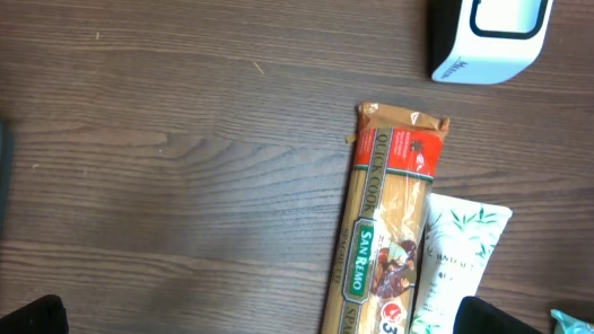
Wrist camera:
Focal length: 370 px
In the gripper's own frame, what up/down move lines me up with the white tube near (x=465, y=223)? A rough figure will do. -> Down by 12 cm.
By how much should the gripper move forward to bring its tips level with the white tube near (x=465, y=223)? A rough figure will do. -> Roughly 24 cm.
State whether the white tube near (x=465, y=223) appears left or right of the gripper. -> Right.
